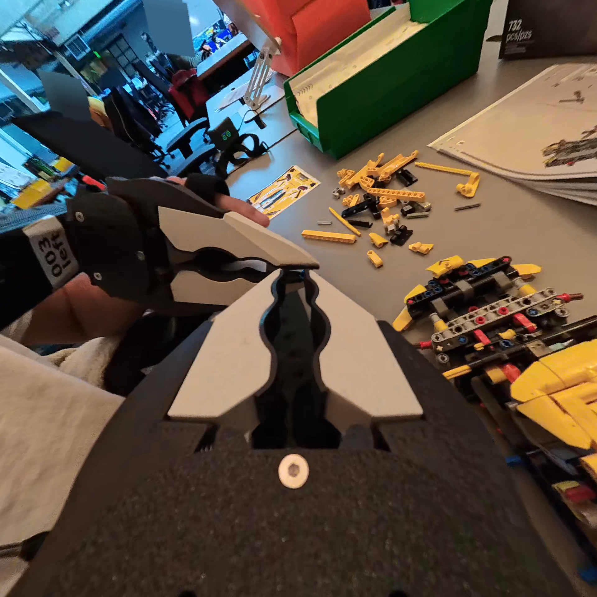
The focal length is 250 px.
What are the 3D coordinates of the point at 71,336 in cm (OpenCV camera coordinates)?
(-32.9, 5.6, 36.3)

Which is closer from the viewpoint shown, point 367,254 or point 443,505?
point 443,505

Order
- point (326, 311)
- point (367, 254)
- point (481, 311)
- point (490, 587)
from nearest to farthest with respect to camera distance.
point (490, 587)
point (326, 311)
point (481, 311)
point (367, 254)

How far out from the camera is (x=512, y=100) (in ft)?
1.110

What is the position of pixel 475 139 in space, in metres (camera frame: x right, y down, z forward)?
(0.231, -0.208, 0.327)

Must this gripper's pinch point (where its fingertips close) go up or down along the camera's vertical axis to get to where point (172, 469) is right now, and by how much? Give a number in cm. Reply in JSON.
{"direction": "down", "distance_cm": 4.9}

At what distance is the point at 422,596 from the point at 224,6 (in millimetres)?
1205

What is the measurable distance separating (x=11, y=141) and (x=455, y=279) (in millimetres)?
6797

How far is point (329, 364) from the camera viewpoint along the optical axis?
77 millimetres

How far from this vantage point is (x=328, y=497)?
46 millimetres

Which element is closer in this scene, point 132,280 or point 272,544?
point 272,544

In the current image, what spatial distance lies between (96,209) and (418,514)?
201 millimetres

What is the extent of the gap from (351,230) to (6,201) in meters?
4.366

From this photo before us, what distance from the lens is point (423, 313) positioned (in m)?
0.222

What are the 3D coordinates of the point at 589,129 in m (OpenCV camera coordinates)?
(0.300, -0.174, 0.258)

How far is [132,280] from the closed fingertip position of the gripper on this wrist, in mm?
114

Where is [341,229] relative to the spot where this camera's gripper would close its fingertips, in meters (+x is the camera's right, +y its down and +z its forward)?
(0.060, -0.081, 0.194)

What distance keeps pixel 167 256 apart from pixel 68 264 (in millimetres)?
58

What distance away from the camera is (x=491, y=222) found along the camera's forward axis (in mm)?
254

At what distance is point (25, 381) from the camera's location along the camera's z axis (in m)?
0.216

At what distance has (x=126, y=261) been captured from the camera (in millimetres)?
165

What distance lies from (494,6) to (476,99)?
0.360 metres

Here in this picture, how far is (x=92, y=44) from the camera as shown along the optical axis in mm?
4366

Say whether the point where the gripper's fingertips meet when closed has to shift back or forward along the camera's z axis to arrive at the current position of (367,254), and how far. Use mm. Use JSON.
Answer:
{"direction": "forward", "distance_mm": 148}

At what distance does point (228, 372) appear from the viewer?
75 millimetres

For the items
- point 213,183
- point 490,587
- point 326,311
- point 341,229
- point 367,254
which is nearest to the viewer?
point 490,587

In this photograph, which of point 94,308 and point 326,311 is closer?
point 326,311
